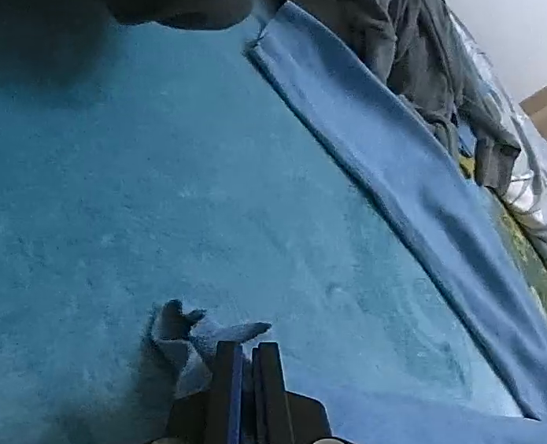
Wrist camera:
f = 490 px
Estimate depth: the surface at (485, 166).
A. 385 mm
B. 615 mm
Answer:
B.
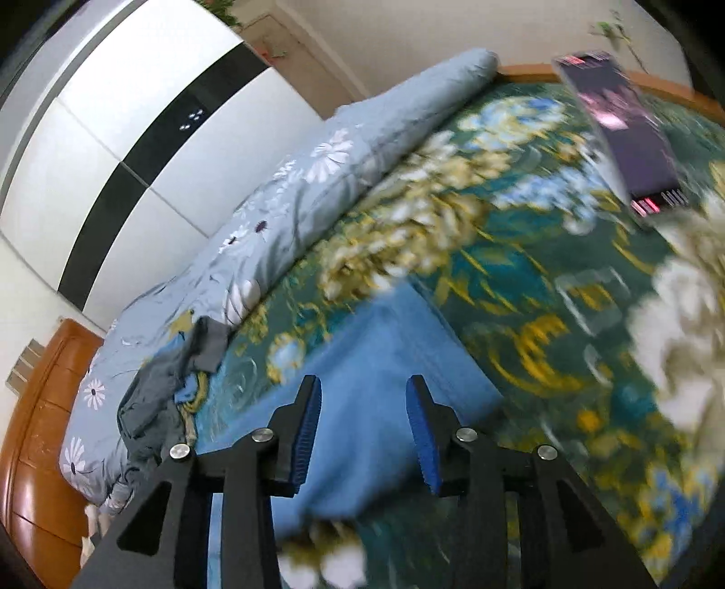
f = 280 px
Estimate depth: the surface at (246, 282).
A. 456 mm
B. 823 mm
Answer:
A.
